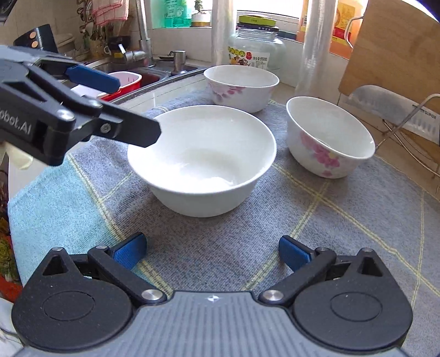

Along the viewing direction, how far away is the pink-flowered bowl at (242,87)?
8.9 in.
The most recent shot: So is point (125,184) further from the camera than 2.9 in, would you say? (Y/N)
Y.
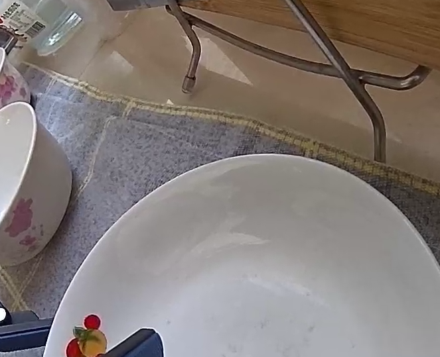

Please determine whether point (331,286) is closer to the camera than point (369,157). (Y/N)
Y.
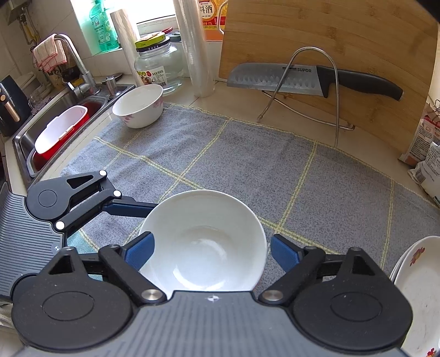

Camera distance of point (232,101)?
15.0 in.
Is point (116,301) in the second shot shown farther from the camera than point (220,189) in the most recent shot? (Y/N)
N.
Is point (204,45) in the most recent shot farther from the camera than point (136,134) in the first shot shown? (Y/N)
Y.
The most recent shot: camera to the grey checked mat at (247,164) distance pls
11.1 in.
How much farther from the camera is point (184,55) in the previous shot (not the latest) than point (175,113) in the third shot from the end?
5.2 in.
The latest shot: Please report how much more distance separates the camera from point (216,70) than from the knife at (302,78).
6.7 in.
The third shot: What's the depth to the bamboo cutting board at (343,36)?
7.0 in.
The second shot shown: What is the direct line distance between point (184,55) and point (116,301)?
6.5 in.
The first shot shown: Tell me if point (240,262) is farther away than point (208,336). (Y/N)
Y.
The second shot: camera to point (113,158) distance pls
11.4 in.
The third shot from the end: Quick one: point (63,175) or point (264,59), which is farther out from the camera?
Point (264,59).
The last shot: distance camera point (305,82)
9.8 in.
